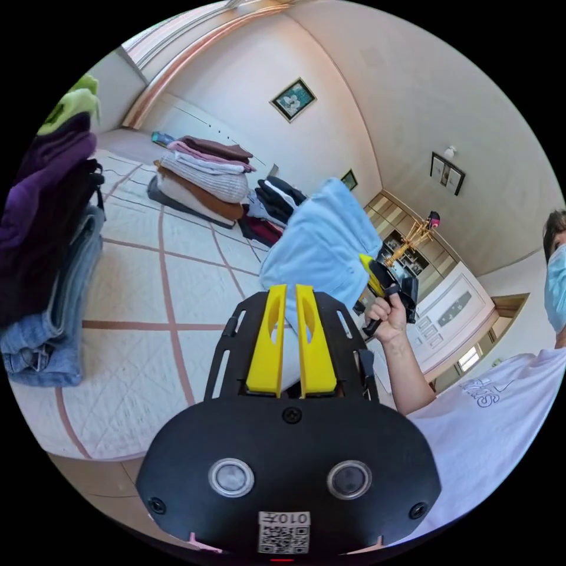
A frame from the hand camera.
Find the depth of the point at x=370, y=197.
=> 16 ft.
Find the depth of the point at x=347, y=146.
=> 9 ft.
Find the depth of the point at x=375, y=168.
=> 12 ft.
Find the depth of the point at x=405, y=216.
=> 14 ft.
